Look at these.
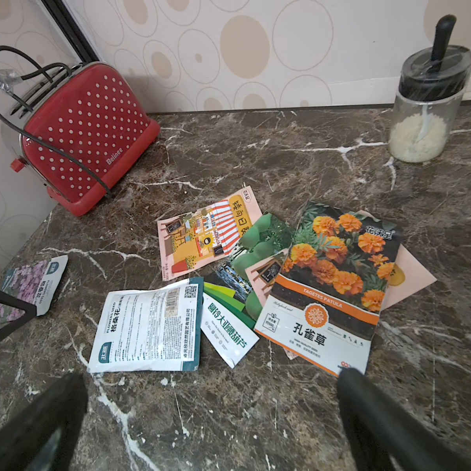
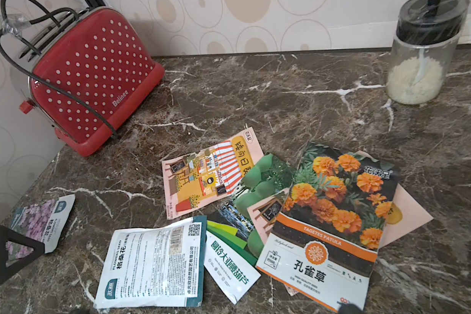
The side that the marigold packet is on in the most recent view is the right.
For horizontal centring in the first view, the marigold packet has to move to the left.
